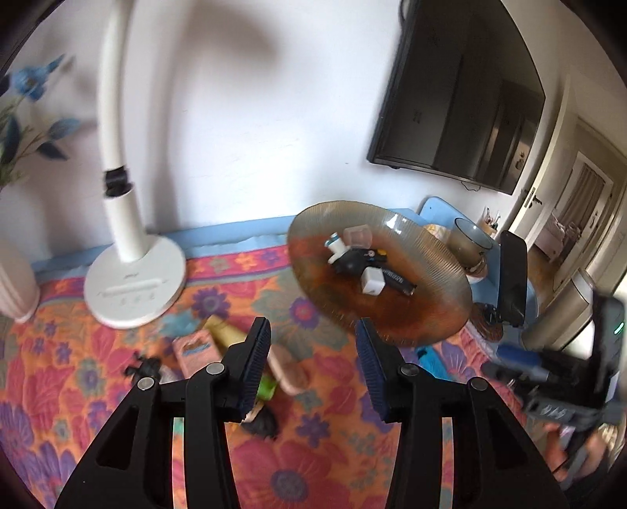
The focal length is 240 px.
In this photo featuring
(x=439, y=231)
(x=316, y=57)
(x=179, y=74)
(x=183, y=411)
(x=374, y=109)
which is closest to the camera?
(x=183, y=411)

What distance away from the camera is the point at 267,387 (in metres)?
0.19

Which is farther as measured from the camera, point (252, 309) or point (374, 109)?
point (374, 109)

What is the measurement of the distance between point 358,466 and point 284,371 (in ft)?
0.41

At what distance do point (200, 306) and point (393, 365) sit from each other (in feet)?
0.82

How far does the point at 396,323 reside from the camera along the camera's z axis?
1.017 ft

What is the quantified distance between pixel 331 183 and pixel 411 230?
184 millimetres

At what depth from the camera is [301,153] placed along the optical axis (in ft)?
1.28

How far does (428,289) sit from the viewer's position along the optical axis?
0.36 meters

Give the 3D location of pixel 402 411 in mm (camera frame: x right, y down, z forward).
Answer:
(29, 48, 62)

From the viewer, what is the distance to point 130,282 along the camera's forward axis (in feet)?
0.80

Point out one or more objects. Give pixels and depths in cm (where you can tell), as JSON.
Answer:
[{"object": "glass cup", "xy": [466, 239]}, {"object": "amber glass plate", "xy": [431, 325]}, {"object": "white charger cube", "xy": [372, 280], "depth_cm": 33.0}, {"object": "stand", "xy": [511, 274], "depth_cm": 31.1}]

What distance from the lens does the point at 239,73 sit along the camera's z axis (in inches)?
9.81

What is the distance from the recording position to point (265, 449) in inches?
6.52

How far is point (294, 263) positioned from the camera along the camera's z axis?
0.28 m

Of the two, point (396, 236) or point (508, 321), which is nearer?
point (508, 321)

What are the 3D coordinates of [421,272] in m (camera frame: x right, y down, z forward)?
(0.190, 0.018, 0.386)

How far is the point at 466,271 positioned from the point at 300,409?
43.5cm
